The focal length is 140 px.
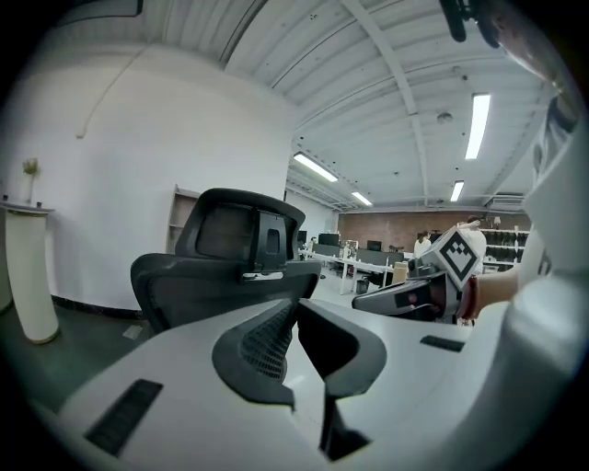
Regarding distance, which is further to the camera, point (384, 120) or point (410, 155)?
point (410, 155)

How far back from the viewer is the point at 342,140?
216.1 centimetres

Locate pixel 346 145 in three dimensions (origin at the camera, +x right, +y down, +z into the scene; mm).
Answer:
(997, -1651, 2289)

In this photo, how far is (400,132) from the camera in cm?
159.1

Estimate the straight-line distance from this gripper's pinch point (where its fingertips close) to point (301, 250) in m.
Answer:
3.886

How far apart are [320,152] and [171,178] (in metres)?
2.674

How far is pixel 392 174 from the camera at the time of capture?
2869mm

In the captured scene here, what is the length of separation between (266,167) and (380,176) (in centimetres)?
319.7

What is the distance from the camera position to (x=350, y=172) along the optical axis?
128.70 inches

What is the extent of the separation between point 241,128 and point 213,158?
0.432 m

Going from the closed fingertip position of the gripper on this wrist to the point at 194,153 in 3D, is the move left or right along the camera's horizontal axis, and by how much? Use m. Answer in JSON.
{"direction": "left", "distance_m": 0.792}

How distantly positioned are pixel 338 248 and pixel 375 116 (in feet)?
8.499

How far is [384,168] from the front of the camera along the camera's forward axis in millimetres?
2742

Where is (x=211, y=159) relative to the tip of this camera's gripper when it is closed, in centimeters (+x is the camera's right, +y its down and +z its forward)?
(-68.8, -65.7, 85.8)

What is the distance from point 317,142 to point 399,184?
2708 millimetres

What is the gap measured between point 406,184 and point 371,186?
102.0 centimetres

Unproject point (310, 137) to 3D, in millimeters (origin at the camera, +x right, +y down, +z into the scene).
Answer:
(304, -1731, 2223)

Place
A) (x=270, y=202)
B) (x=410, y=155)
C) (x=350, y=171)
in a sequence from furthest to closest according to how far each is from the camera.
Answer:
1. (x=350, y=171)
2. (x=410, y=155)
3. (x=270, y=202)

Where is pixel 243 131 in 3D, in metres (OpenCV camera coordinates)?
(-0.482, -0.975, 1.112)

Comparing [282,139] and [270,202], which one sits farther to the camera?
[282,139]

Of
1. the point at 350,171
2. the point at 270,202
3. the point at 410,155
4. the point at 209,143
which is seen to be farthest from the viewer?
the point at 350,171

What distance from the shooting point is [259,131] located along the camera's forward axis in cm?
122.3

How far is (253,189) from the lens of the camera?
4.065 feet

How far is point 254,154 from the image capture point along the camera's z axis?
3.981 feet

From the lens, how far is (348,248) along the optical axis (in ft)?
9.838

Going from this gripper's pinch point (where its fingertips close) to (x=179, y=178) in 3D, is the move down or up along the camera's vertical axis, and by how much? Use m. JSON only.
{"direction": "up", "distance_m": 0.464}
